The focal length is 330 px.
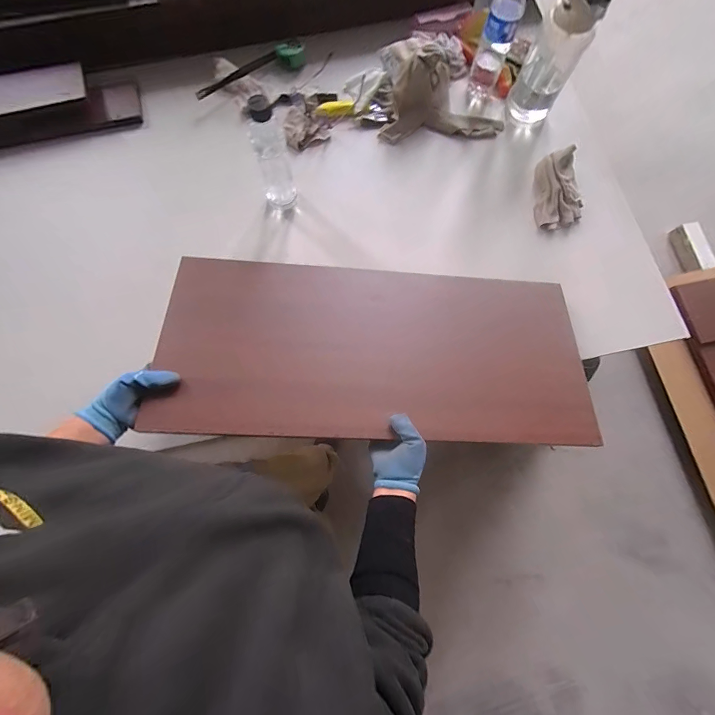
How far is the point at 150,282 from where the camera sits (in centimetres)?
113.7

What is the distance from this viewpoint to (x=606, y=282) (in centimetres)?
73.2

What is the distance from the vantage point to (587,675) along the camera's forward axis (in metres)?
1.22

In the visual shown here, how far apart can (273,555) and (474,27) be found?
50.65 inches

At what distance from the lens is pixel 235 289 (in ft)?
1.93

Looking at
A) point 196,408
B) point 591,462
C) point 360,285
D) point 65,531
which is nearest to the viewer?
point 65,531

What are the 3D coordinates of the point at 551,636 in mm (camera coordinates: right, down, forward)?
(716, 1030, 1236)

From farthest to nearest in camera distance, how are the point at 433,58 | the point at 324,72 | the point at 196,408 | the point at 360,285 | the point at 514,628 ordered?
the point at 514,628
the point at 324,72
the point at 433,58
the point at 360,285
the point at 196,408

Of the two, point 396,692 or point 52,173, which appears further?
point 52,173

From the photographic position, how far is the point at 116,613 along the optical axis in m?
0.18

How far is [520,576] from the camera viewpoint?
54.46 inches

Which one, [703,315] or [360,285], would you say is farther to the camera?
[703,315]

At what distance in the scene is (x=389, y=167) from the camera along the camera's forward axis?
31.87 inches

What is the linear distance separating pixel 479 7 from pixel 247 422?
1200 millimetres

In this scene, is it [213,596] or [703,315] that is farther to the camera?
[703,315]

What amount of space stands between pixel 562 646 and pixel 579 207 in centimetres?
148.7

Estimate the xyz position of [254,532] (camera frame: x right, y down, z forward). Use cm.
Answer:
(-8.6, 14.6, 27.9)

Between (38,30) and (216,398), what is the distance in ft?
3.16

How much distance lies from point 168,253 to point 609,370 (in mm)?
1820

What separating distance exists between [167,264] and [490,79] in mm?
1061

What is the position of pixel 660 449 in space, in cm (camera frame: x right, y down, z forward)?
(129.3, 39.3, 142.6)

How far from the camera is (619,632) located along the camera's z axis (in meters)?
1.18

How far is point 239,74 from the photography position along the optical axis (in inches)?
31.45
